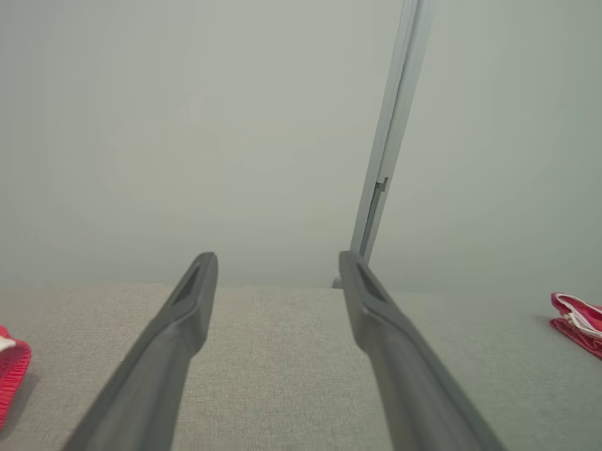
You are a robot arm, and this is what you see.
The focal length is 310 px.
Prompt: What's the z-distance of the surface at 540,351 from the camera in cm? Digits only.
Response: 38.9

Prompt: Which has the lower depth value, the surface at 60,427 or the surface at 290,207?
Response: surface at 60,427

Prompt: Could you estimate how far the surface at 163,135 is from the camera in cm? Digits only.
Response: 59.8

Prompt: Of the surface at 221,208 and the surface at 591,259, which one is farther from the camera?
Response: surface at 591,259

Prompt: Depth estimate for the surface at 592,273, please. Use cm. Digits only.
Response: 95.3

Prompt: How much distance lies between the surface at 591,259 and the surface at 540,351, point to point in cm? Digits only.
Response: 78.9

